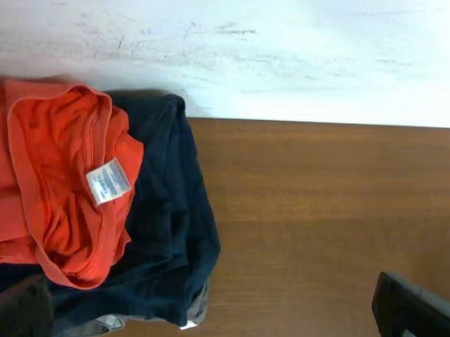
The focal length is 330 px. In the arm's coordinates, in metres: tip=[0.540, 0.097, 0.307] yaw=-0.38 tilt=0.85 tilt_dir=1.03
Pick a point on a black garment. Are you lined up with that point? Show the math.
Black garment: at (154, 284)
Going straight down, the gripper lands at: (167, 300)
Gap right in the picture ≈ -0.013 m
Gap up in the picture ≈ 0.014 m
Picture right, in the arm's axes = (cos(yaw), sin(yaw)) = (cos(-0.38), sin(-0.38)) = (0.929, -0.371)
Picture up, in the arm's axes = (-sin(yaw), cos(yaw)) = (0.371, 0.929)
Move = gap right × picture right + gap up × picture up = -0.013 × (0.929, -0.371) + 0.014 × (0.371, 0.929) = (-0.007, 0.018) m
Target = tip + move = (0.540, 0.097) + (-0.007, 0.018) = (0.533, 0.115) m
Distance to move = √((-0.007)² + 0.018²) = 0.019 m
Lined up (within 0.02 m)? 0.019 < 0.02, so yes
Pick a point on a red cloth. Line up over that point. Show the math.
Red cloth: at (10, 140)
Going straight down, the gripper lands at: (167, 300)
Gap right in the picture ≈ -0.151 m
Gap up in the picture ≈ 0.132 m
Picture right, in the arm's axes = (cos(yaw), sin(yaw)) = (cos(-0.38), sin(-0.38)) = (0.929, -0.371)
Picture up, in the arm's axes = (-sin(yaw), cos(yaw)) = (0.371, 0.929)
Move = gap right × picture right + gap up × picture up = -0.151 × (0.929, -0.371) + 0.132 × (0.371, 0.929) = (-0.091, 0.179) m
Target = tip + move = (0.540, 0.097) + (-0.091, 0.179) = (0.449, 0.276) m
Distance to move = √((-0.091)² + 0.179²) = 0.201 m
Lined up before the move (within 0.02 m)? 0.201 ≥ 0.02, so no
